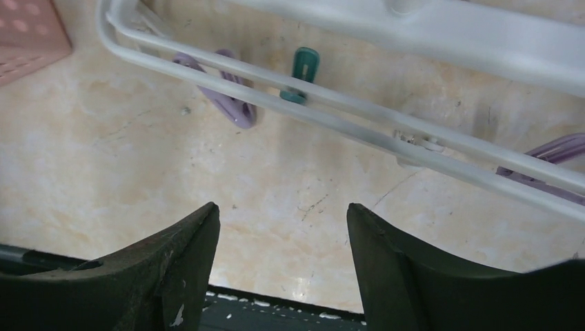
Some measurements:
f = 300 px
### By how much should the gripper move forward to bring its tips level with the pink basket seen at 35,44?
(A) 122 millimeters
(B) 191 millimeters
(A)

### Where does the pink basket seen at 35,44 sit, left or right, with respect to the gripper?
(A) right
(B) left
(B)

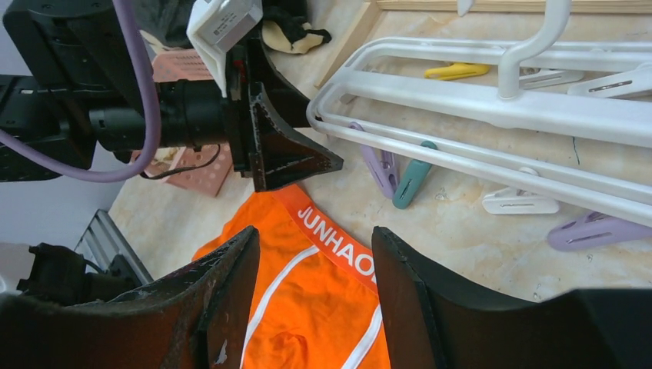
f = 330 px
### By how much should the gripper move forward to bring its tips level with the orange cloth seen at 315,319?
(A) 38 millimeters
(B) 19 millimeters
(B)

### Where does the white clothespin seen at 510,200 sit, left or right, with respect to the gripper?
(A) left
(B) right
(B)

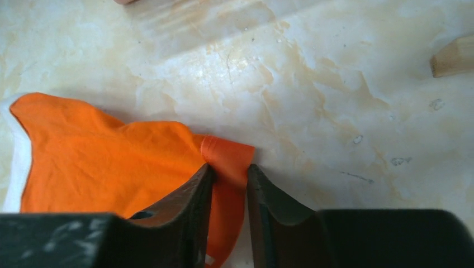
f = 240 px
### By how much should the gripper move forward to bring its tips level with the orange cloth seen at 109,166 in millimetres?
11 millimeters.

### Where does the orange cloth seen at 109,166 sit, left or right, with respect to the gripper?
(A) left
(B) right
(A)

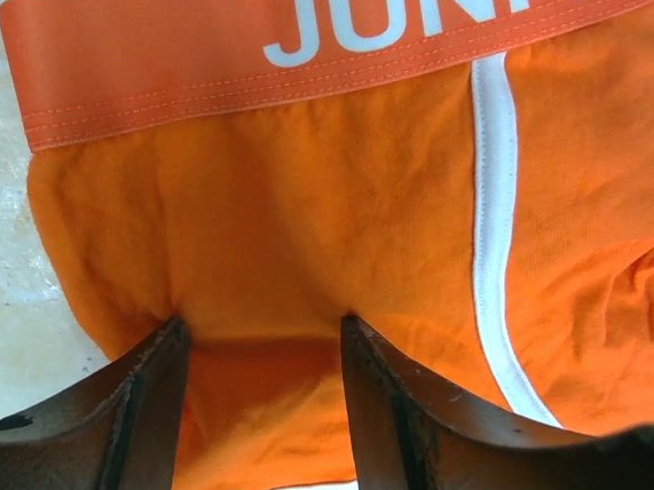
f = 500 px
### By how much should the gripper move forward to bring its tips level with the underwear seen at 428,160?
(A) 24 millimeters
(B) 94 millimeters
(C) 47 millimeters
(A)

### Where does the underwear seen at 428,160 sit, left or right, with respect to the gripper?
(A) right
(B) left
(A)

